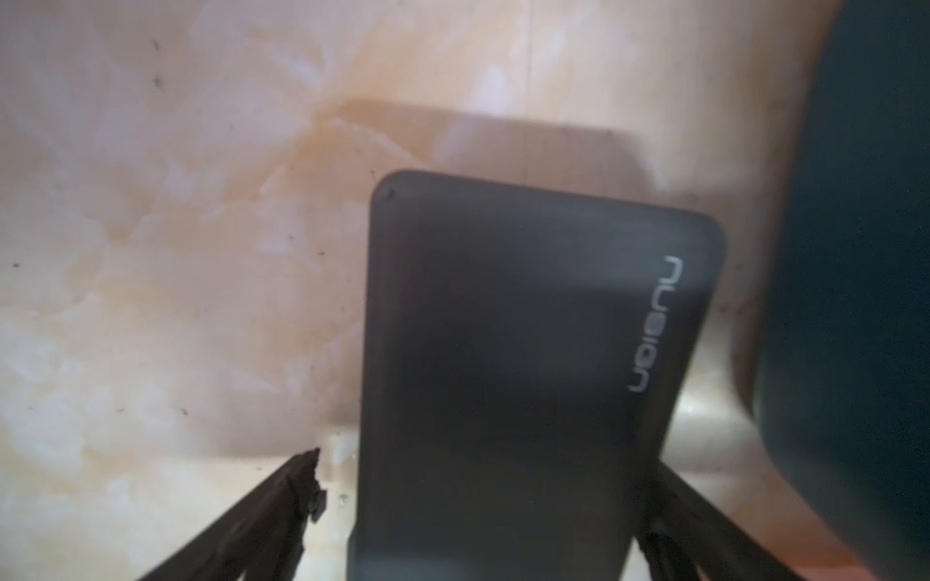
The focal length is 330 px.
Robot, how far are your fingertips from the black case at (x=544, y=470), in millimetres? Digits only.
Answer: 29
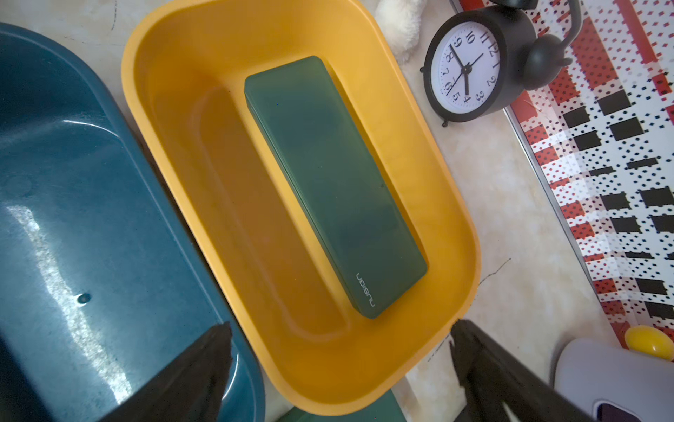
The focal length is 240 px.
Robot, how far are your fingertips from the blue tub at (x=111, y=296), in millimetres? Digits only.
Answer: 165
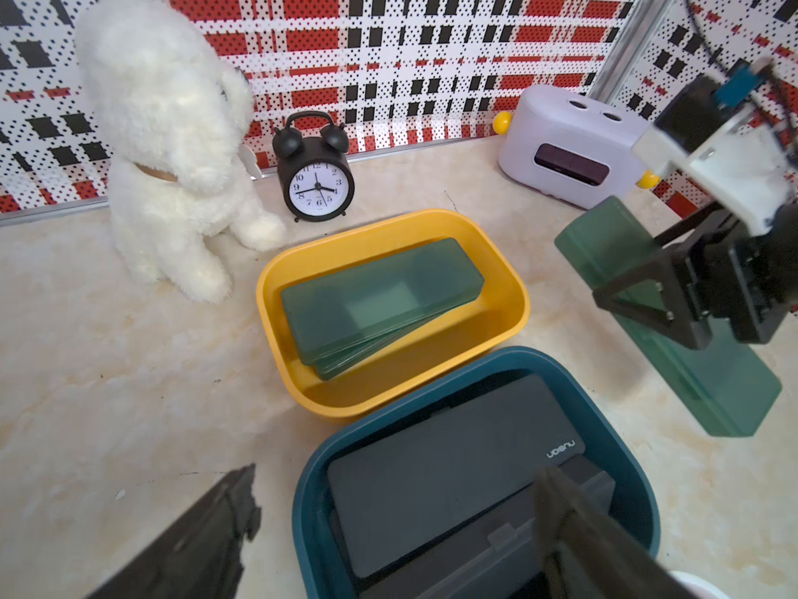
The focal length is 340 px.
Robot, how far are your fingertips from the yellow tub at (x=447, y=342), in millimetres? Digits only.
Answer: 272
